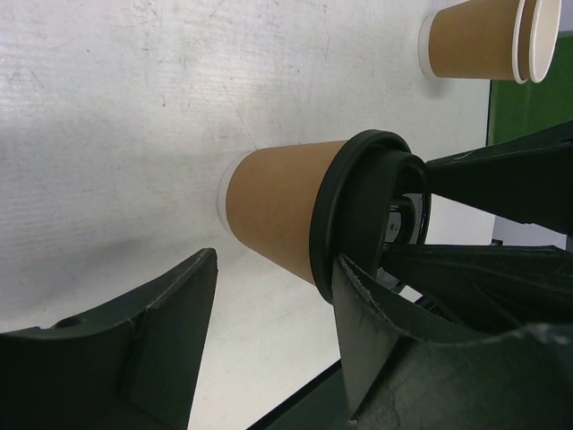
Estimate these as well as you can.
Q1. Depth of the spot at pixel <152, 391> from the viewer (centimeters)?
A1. 8.1 centimeters

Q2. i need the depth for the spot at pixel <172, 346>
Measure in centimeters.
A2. 9.5 centimeters

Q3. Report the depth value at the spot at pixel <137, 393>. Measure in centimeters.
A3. 7.4 centimeters

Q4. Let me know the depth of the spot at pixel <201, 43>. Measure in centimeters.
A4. 19.0 centimeters

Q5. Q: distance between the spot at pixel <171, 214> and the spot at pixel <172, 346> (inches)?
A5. 4.4 inches

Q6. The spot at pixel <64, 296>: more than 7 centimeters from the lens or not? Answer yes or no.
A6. Yes

